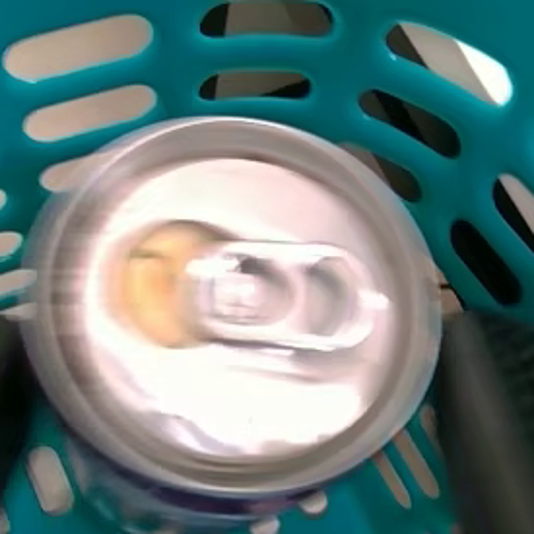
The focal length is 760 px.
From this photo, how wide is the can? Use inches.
The breadth of the can is about 2.2 inches.
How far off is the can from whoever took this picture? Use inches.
In camera coordinates, the can has a depth of 3.9 inches.
